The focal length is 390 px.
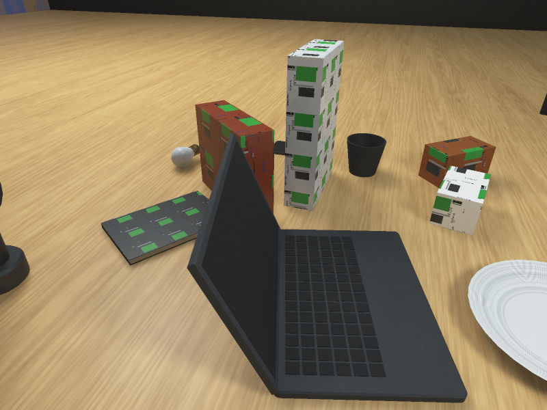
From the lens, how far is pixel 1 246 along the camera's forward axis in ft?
1.807

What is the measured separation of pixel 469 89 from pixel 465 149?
0.847 meters

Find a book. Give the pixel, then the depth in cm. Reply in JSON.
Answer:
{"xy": [157, 227], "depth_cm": 68.2}

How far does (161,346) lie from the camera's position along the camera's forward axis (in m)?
0.482

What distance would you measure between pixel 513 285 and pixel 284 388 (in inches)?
14.68

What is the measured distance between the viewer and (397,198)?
79.5 cm

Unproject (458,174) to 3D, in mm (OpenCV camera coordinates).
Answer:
(349, -57, 743)

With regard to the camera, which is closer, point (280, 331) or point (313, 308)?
point (280, 331)

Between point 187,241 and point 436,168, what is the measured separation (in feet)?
1.754

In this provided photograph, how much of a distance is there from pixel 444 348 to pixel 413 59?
1.873 m

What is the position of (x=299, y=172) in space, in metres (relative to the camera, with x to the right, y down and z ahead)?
(0.048, -0.059, 0.720)

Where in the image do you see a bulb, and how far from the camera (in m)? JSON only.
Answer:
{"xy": [184, 155], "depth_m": 0.880}

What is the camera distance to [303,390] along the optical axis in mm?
420

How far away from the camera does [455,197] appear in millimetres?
672

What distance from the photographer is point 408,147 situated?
3.346 feet

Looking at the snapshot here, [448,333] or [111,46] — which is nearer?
[448,333]

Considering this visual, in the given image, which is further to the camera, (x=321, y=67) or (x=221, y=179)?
(x=321, y=67)

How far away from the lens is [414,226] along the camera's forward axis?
2.328ft

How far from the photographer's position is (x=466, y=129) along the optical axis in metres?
1.140

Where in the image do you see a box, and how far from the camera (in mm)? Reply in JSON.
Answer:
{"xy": [311, 120], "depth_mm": 663}
